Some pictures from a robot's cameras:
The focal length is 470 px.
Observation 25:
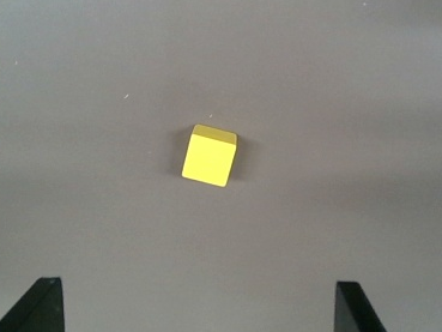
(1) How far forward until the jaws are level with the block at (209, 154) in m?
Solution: Around 0.337 m.
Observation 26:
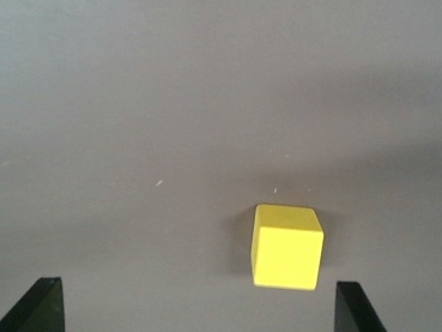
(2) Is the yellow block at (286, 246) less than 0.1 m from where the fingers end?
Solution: No.
